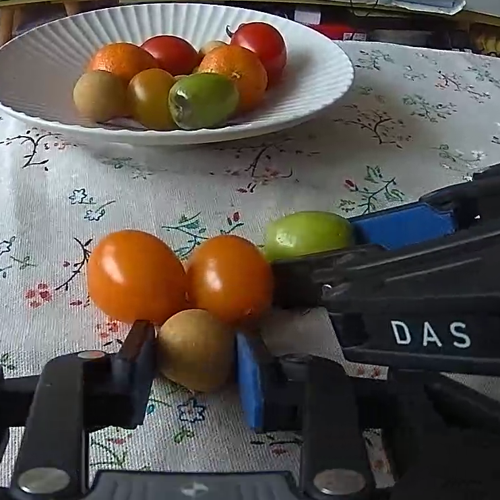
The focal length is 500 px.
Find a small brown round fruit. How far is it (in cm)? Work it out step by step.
Pixel: (195, 350)
Opposite edges: (194, 392), (197, 308)
Size in pixels = sqrt((197 - 194)^2 + (392 - 308)^2) = 84 px
Physical size ≈ 2.5 cm
Distance = focal length * physical size / size in pixels = 500 * 2.5 / 84 = 14.9 cm
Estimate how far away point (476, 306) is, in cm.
7.7
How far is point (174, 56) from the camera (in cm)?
28.3
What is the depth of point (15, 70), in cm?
27.1
